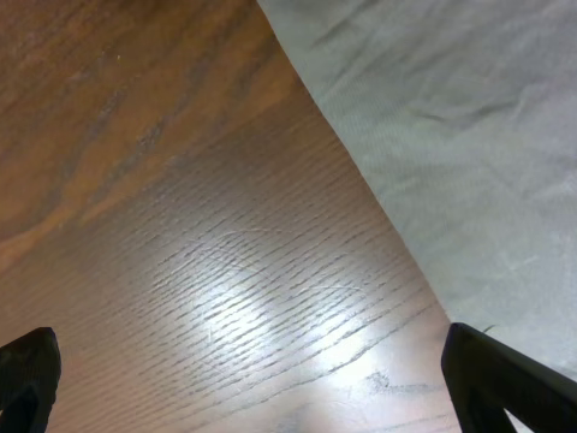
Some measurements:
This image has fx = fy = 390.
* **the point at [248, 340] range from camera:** 24.4 cm
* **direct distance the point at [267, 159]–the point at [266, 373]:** 13.9 cm
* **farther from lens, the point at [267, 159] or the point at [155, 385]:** the point at [155, 385]
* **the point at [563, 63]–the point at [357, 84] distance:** 9.9 cm
